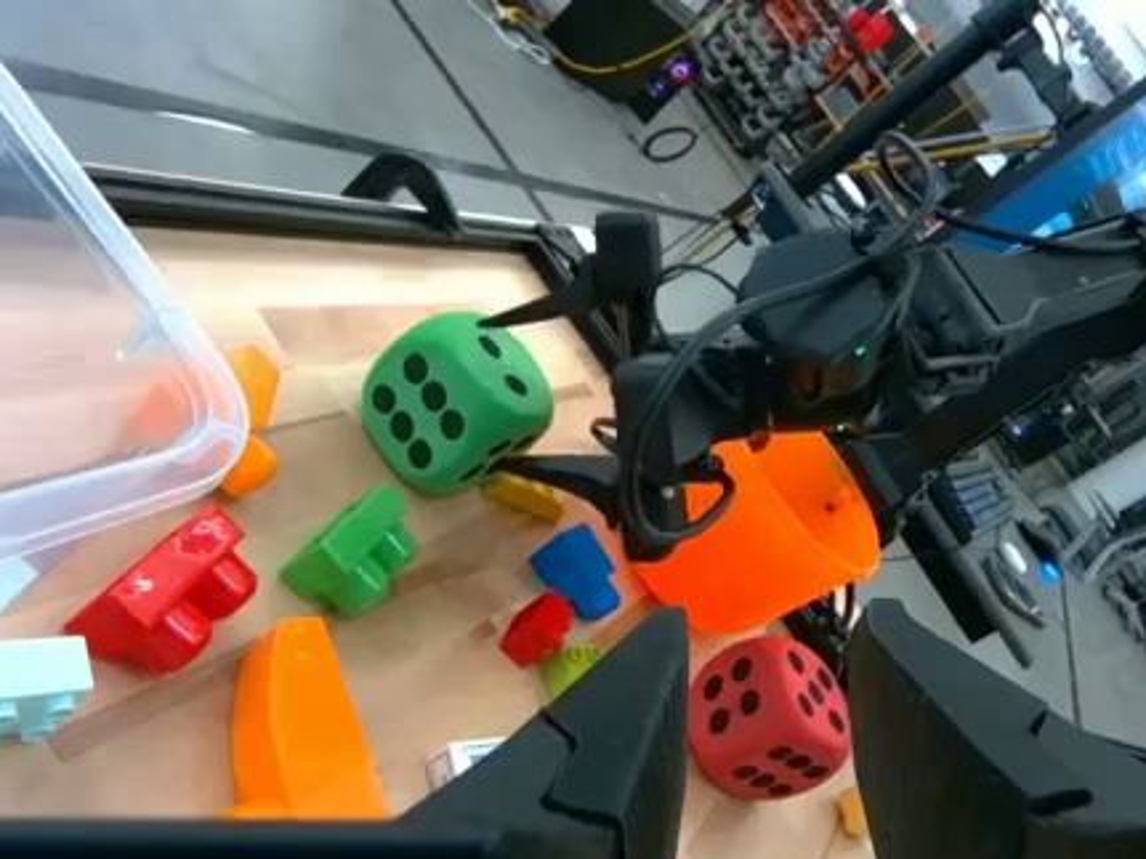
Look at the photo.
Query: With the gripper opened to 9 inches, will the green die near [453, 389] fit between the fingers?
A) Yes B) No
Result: A
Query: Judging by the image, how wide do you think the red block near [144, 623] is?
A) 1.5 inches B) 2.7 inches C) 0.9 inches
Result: A
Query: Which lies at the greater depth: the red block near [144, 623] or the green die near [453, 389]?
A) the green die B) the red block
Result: A
